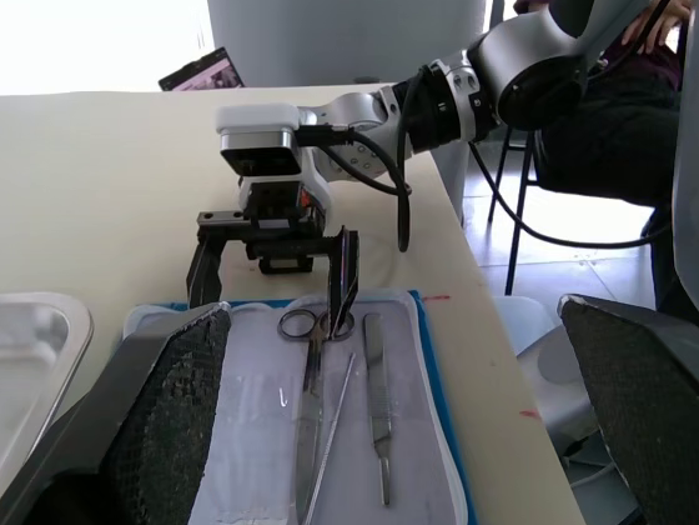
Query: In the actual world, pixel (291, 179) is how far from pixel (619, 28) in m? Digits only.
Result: 0.228
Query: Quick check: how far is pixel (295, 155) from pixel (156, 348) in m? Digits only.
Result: 0.219
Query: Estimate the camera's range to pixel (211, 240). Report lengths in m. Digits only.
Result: 0.303
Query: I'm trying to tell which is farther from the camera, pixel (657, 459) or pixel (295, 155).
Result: pixel (295, 155)
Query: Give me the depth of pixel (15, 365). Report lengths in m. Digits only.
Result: 0.277
